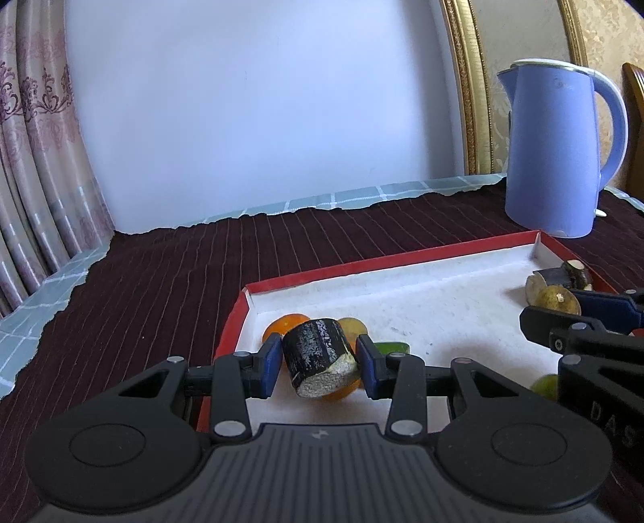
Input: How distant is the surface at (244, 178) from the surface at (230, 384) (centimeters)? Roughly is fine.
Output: About 83 cm apart.
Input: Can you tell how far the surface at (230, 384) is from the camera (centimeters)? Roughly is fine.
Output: Depth: 8 cm.
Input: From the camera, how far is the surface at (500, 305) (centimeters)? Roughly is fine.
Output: The camera is 23 cm from the surface at (500, 305).
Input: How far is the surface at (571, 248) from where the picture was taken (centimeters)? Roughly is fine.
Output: About 27 cm from the camera.
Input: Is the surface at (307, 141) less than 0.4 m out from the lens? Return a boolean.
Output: false
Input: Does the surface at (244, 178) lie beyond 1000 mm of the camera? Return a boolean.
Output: false
